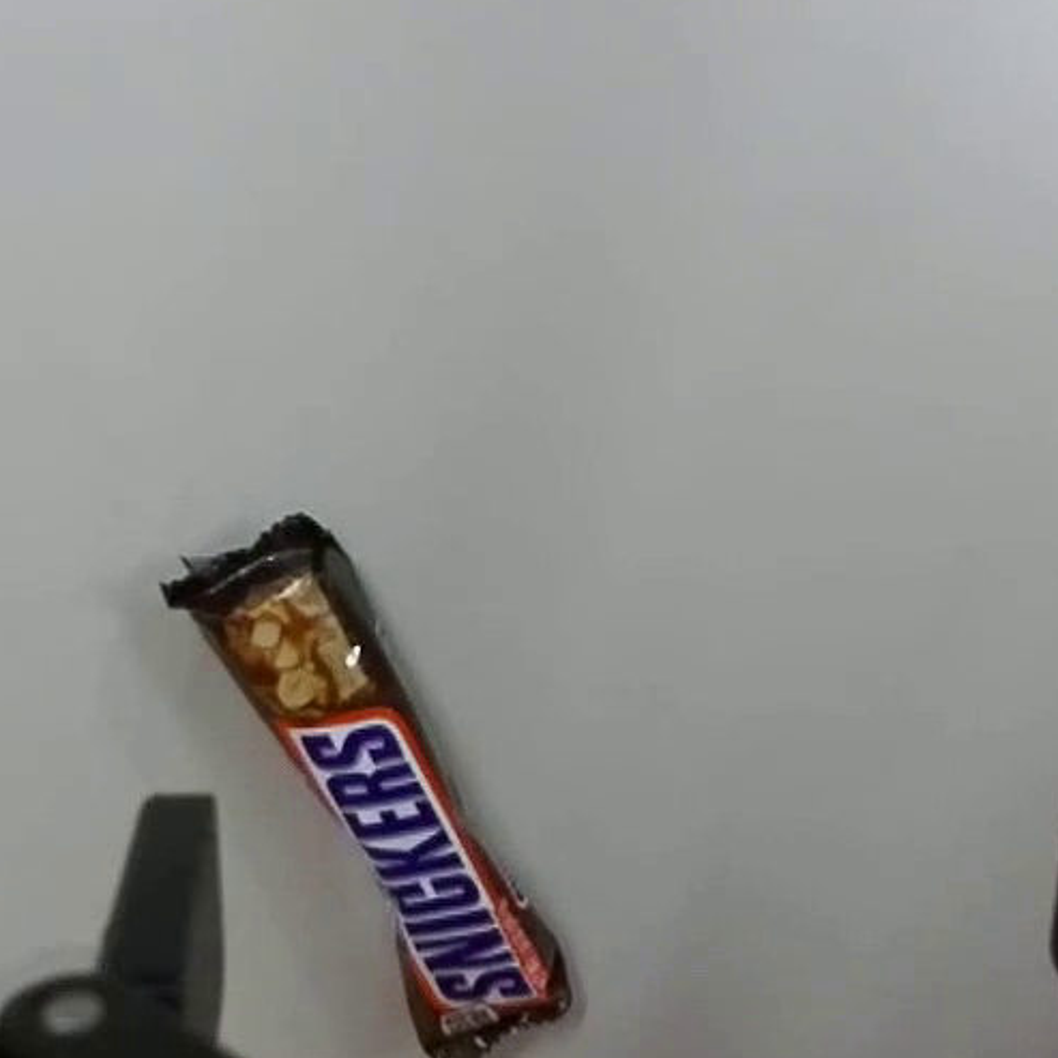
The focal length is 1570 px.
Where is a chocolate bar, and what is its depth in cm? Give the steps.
Position in the image: (391, 818)
Opposite edges: (238, 545), (517, 1031)
Size in pixels = √((517 − 238)² + (1031 − 545)²) = 560 px
Real size ≈ 12.3 cm
Distance from the camera = focal length × real size / size in pixels = 1570 × 12.3 / 560 = 34.5 cm
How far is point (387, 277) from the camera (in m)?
0.308
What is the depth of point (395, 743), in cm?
31.7
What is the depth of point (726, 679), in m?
0.343
